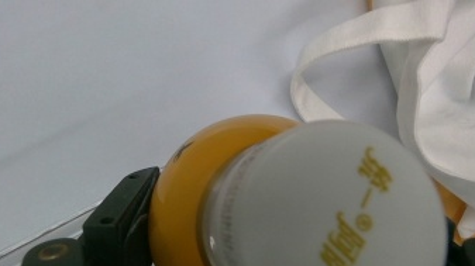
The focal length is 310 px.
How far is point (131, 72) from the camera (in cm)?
21.4
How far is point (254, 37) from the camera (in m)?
0.232
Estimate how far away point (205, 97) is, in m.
0.221
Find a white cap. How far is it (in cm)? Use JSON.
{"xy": [324, 235], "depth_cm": 5.0}
